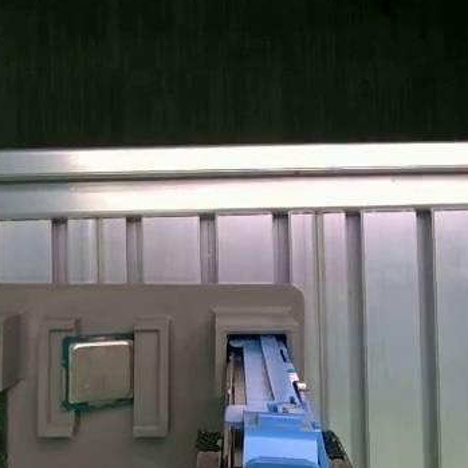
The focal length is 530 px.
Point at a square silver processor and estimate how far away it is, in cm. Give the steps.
Location: (98, 364)
Edges: (67, 372), (132, 372)
Size in pixels = 132 - 67 = 65 px
Physical size ≈ 3.2 cm
Distance = focal length * physical size / size in pixels = 530 * 3.2 / 65 = 26.1 cm
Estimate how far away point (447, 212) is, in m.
0.295
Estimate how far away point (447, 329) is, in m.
0.292
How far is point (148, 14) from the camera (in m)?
1.105
